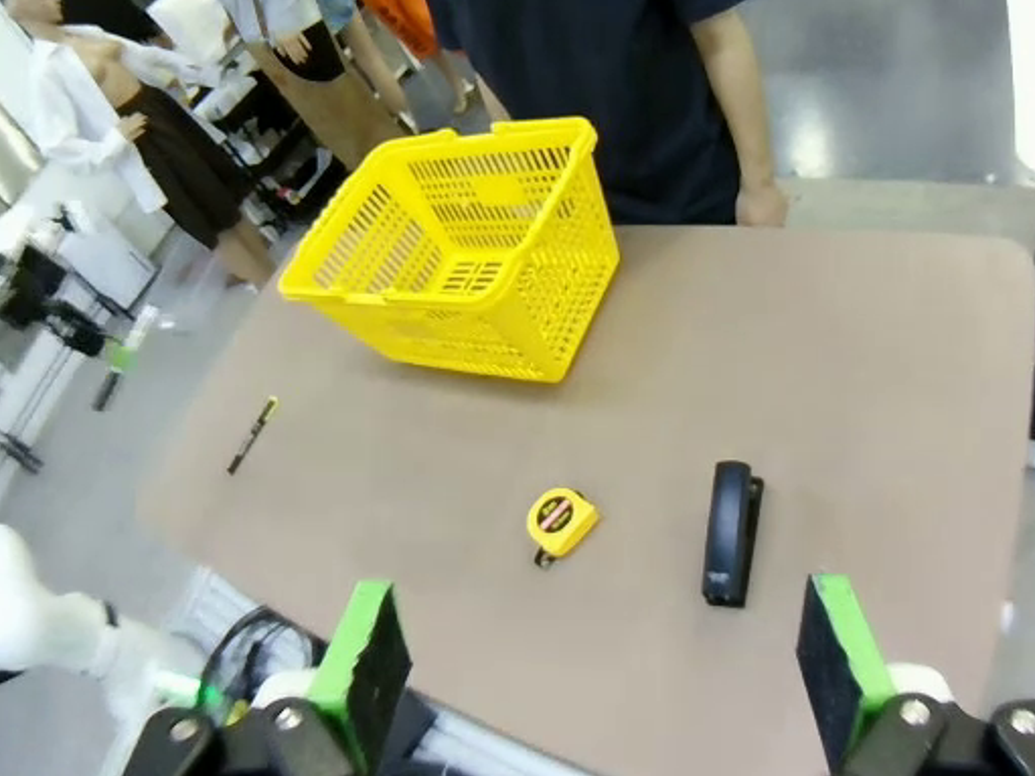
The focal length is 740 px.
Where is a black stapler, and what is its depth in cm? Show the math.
Pixel: (738, 493)
Edge pixels: (723, 604), (741, 463)
Size in the image = √((741 − 723)² + (604 − 463)²) = 142 px
True size ≈ 11.6 cm
Distance = focal length × true size ÷ size in the image = 740 × 11.6 ÷ 142 = 60.5 cm
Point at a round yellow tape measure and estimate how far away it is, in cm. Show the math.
Pixel: (562, 517)
Edge pixels: (537, 543), (582, 497)
Size in the image = √((582 − 537)² + (543 − 497)²) = 64 px
True size ≈ 6.1 cm
Distance = focal length × true size ÷ size in the image = 740 × 6.1 ÷ 64 = 70.5 cm
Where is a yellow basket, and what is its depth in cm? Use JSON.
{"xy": [462, 254], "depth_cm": 99.9}
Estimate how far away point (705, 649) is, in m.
0.571
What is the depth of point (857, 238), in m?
0.752
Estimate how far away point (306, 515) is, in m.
0.848
